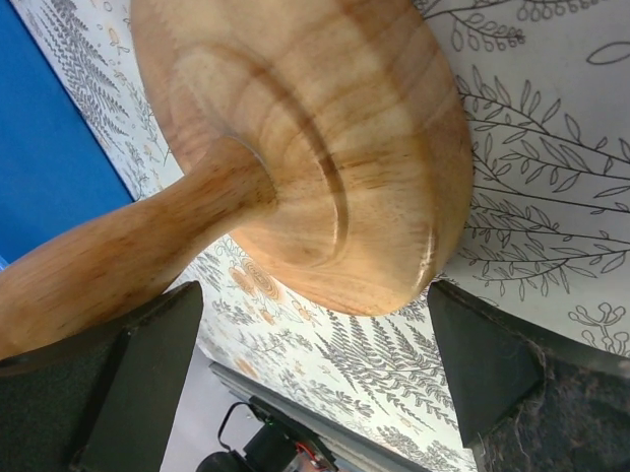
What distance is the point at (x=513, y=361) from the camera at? About 8.6 cm.
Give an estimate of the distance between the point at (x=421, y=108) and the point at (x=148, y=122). About 21.8 cm.
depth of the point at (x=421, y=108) About 9.6 cm.
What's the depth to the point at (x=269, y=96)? About 11.7 cm.
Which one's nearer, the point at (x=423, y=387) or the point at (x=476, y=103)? The point at (x=476, y=103).
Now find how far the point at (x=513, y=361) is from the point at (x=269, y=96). About 9.4 cm.
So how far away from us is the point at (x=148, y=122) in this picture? About 26.2 cm.
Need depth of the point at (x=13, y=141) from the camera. About 31.9 cm.
